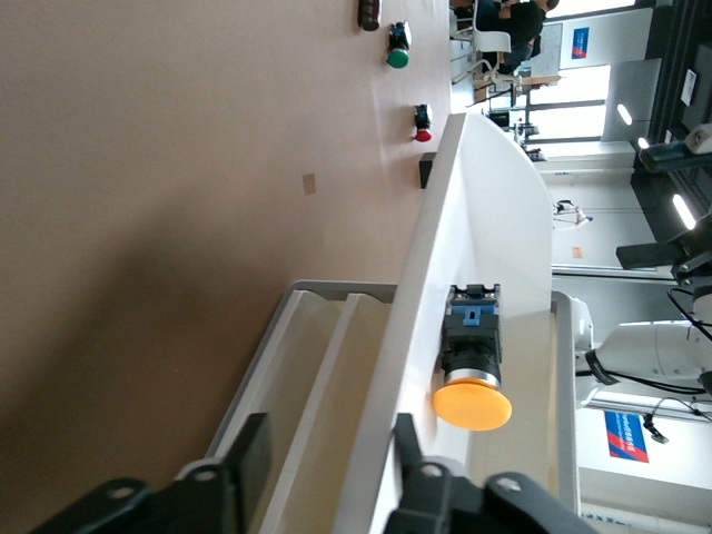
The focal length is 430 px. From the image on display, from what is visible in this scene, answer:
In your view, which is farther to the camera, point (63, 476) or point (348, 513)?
point (63, 476)

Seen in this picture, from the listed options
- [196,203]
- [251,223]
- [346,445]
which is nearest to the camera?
[196,203]

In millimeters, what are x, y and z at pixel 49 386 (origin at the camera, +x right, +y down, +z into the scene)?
(-174, 64, 240)

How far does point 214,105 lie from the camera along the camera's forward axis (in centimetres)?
35.7

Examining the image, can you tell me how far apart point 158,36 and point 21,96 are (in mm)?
115

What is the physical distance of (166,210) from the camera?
314 millimetres

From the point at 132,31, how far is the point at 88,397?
0.238m

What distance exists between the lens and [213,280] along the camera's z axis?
366 millimetres

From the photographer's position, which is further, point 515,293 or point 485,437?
point 515,293

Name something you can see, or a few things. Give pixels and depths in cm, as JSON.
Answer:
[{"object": "button", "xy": [473, 373], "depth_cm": 23.2}]

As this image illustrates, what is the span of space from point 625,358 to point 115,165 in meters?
0.837

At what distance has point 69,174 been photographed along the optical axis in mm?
246

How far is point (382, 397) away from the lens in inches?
7.11

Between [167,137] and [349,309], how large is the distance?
0.740 feet

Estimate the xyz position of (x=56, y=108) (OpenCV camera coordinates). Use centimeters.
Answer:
(-16.9, -9.1, 23.8)

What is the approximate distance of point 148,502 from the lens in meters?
0.110

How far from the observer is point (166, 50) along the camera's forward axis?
309mm

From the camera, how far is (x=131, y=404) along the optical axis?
292 mm
